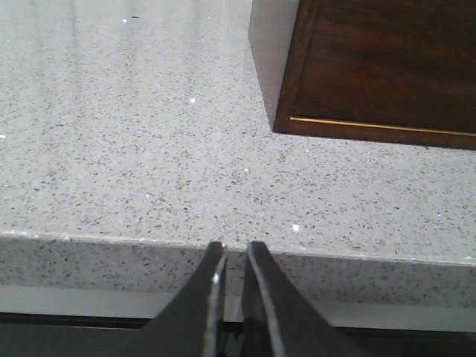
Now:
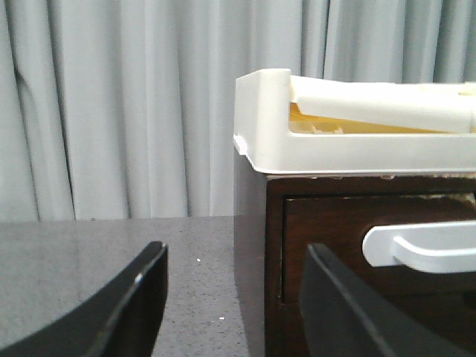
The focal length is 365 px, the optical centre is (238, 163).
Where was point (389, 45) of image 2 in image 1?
out of view
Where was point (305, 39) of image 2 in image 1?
out of view
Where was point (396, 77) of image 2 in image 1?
out of view
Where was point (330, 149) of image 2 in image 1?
out of view
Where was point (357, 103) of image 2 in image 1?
out of view
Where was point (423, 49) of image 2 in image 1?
out of view
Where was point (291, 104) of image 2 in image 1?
out of view
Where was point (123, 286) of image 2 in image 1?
on the gripper
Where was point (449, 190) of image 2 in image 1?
out of view
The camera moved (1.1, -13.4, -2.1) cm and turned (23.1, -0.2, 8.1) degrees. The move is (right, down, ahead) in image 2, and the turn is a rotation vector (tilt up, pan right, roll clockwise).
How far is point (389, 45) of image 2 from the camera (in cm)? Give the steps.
Same point in image 1: out of view, so can't triangulate
Estimated depth ≈ 77.3 cm
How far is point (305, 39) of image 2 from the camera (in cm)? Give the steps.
Same point in image 1: out of view, so can't triangulate
Estimated depth ≈ 78.8 cm
